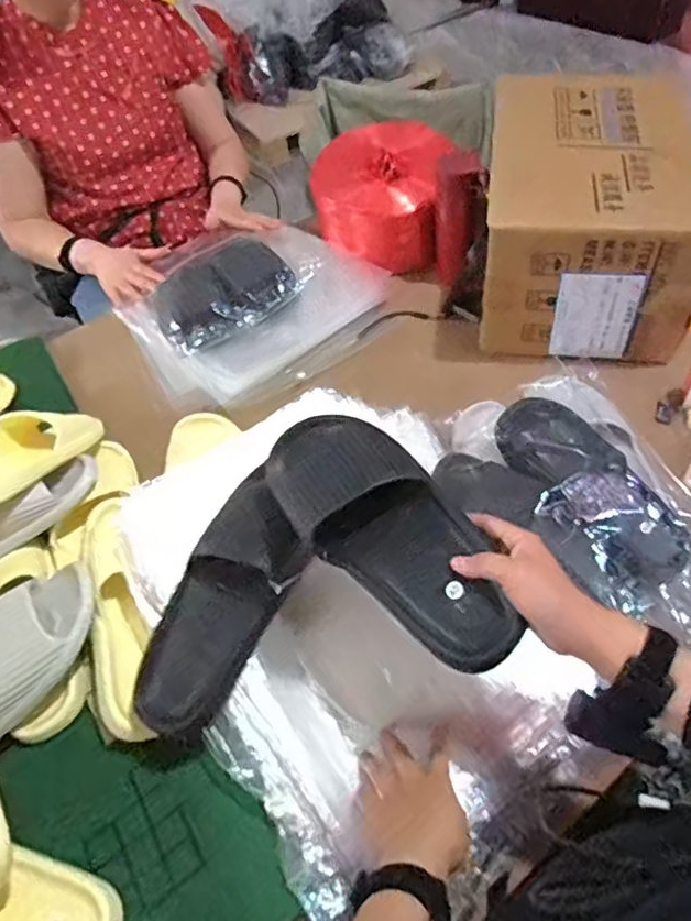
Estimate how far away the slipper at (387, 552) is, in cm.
53.8
